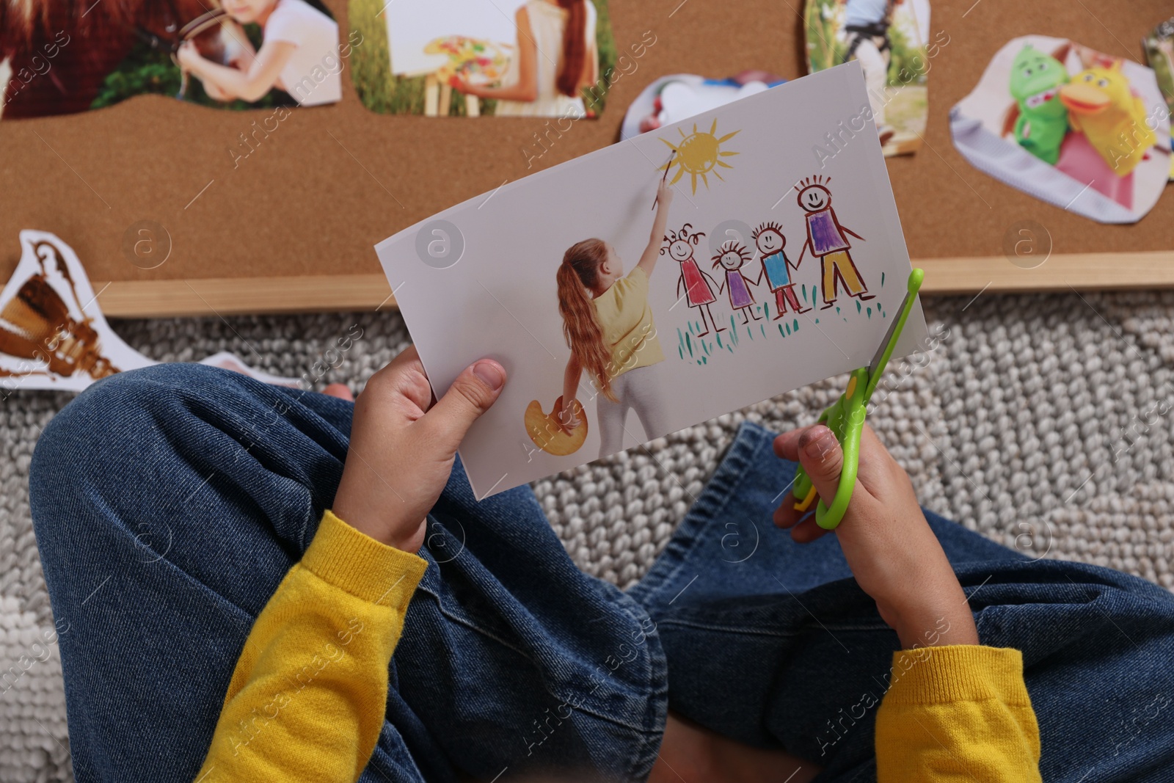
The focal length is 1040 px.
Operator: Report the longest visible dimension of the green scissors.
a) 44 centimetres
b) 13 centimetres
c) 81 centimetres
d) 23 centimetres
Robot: b
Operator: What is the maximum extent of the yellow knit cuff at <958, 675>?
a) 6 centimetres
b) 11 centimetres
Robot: a
